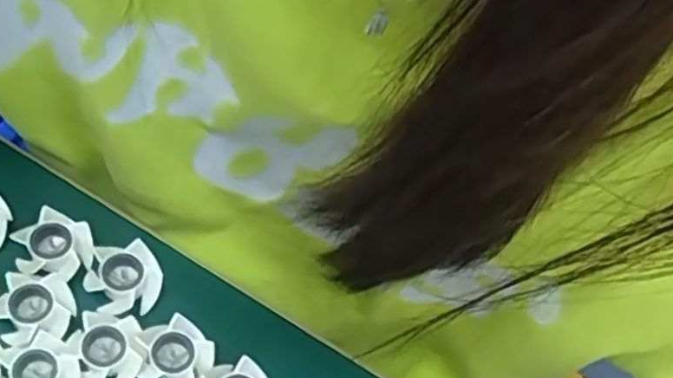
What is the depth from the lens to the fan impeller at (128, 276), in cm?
38.9
